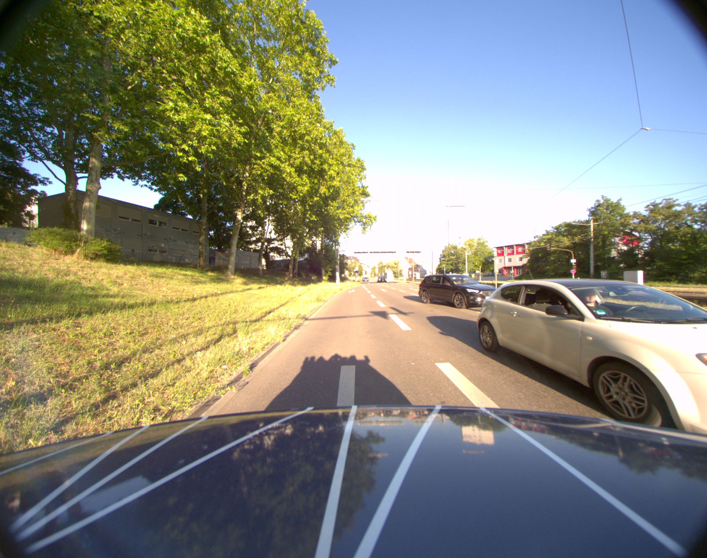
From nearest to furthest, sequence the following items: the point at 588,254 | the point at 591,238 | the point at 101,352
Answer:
the point at 101,352, the point at 591,238, the point at 588,254

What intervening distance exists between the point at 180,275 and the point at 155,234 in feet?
52.8

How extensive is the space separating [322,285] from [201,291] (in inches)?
917

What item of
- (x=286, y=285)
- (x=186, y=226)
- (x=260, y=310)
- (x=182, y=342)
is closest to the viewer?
(x=182, y=342)

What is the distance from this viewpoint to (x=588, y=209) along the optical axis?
1777 inches

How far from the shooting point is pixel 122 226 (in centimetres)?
2337

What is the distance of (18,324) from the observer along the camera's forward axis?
187 inches

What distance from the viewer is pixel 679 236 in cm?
3636

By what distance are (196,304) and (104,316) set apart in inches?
141

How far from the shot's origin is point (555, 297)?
3550 mm

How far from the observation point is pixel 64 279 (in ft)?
26.6

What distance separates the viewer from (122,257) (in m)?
11.9

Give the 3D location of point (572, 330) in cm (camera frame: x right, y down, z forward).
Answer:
(261, 58, 299)

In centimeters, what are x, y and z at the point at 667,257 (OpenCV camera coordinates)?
(4497, -351, 3574)

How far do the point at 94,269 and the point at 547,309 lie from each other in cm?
1495

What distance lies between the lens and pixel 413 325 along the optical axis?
8608mm

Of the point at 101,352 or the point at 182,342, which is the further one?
the point at 182,342

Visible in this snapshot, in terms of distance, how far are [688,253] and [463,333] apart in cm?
4562

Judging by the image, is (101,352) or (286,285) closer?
(101,352)

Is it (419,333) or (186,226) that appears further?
(186,226)

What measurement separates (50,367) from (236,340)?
10.5 feet

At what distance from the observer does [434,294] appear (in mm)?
13227

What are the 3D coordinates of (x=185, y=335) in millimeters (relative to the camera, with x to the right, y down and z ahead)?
(-4397, 1388, 6455)
